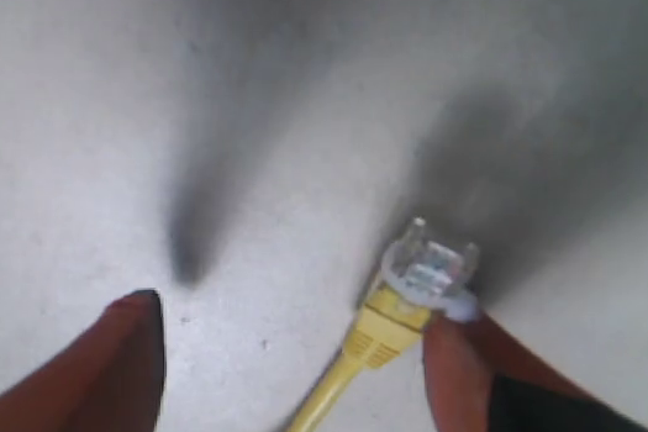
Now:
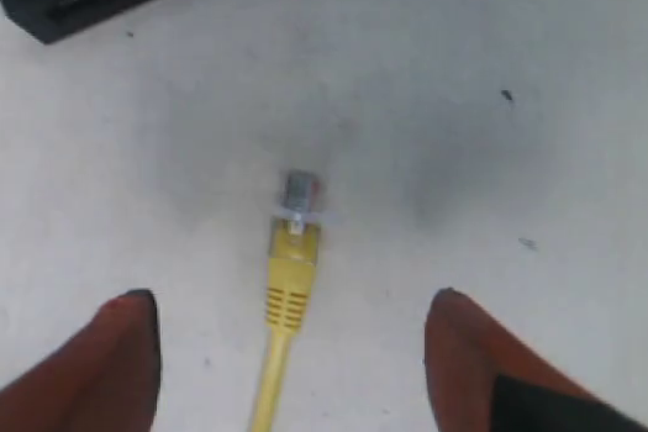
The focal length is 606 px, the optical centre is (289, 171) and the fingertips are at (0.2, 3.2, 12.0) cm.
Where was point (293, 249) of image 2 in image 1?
[400, 314]
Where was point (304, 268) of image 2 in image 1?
[405, 333]
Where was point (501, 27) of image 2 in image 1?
out of view
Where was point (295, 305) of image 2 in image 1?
[382, 354]
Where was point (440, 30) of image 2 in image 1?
out of view
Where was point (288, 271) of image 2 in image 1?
[386, 329]
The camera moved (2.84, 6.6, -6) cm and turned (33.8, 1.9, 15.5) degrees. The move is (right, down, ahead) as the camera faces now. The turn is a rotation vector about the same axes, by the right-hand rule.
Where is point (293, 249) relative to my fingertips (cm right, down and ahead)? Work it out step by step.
In image 1: (400, 314)
Lens distortion: small
Without the rotation = (400, 314) rotated by (-33.8, -1.9, -15.5) degrees = (527, 756)
Shift in y = 756 - 249 = 507 px
Pixels from centre = 756 - 171 = 585 px
Depth = (focal length * move down - pixels from centre * move ahead) / shift = (606 * 6.6 - 585 * (-6)) / 507 = (3999.6 - (-3510)) / 507 = 7509.6 / 507 = 14.8 cm
Right of the camera = (x - centre x) * depth / focal length = (293 - 289) * 14.8 / 606 = 0.1 cm
Down from the camera = (y - centre y) * depth / focal length = (249 - 171) * 14.8 / 606 = 1.9 cm
Offset = (right, down, depth) - fingertips = (0.1, 1.9, 14.8) - (0.2, 3.2, 12.0) = (-0.1, -1.3, 2.8) cm
Between the fingers? no
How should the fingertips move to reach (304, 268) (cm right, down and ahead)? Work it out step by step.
In image 1: (405, 333)
Lens distortion: small
Without the rotation = (405, 333) rotated by (-33.8, -1.9, -15.5) degrees = (547, 789)
Shift in y = 789 - 268 = 521 px
Pixels from centre = 789 - 171 = 618 px
Depth = (focal length * move down - pixels from centre * move ahead) / shift = (606 * 6.6 - 618 * (-6)) / 521 = (3999.6 - (-3708)) / 521 = 7707.6 / 521 = 14.8 cm
Right of the camera = (x - centre x) * depth / focal length = (304 - 289) * 14.8 / 606 = 0.4 cm
Down from the camera = (y - centre y) * depth / focal length = (268 - 171) * 14.8 / 606 = 2.4 cm
Offset = (right, down, depth) - fingertips = (0.4, 2.4, 14.8) - (0.2, 3.2, 12.0) = (0.2, -0.8, 2.8) cm
Between the fingers? no
